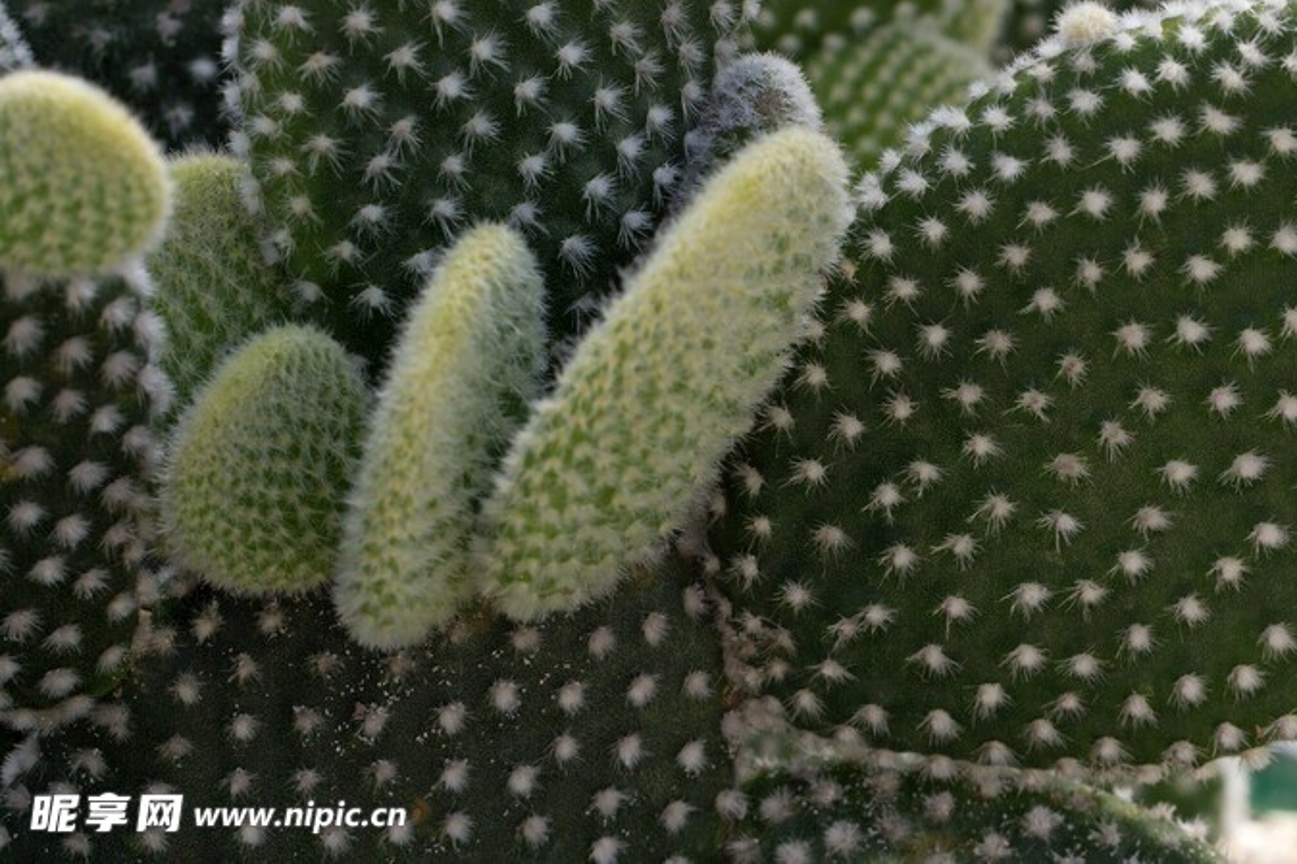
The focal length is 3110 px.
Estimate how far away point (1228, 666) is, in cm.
34.3
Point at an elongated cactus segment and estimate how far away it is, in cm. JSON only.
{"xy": [1182, 385], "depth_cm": 34.0}
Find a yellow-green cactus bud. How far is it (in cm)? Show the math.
Location: (666, 376)
Edges: (505, 609), (828, 139)
Apparent span = √((828 - 505)² + (609 - 139)²) = 570 px
True span ≈ 5.9 cm
Depth = focal length · true span / apparent span = 3110 · 5.9 / 570 = 32.2 cm
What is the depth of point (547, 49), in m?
0.350
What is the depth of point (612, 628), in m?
0.345
